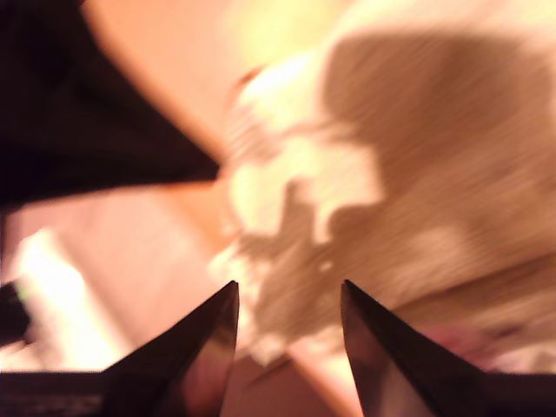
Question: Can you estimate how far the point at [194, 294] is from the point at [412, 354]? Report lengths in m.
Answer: 0.233

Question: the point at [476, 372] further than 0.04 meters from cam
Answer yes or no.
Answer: Yes

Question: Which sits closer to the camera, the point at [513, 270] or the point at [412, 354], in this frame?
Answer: point at [412, 354]

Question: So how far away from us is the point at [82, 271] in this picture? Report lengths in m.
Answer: 0.377

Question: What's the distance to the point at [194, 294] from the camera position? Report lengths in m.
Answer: 0.296

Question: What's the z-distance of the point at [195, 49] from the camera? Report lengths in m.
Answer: 0.286

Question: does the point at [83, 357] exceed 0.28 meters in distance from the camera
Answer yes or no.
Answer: Yes

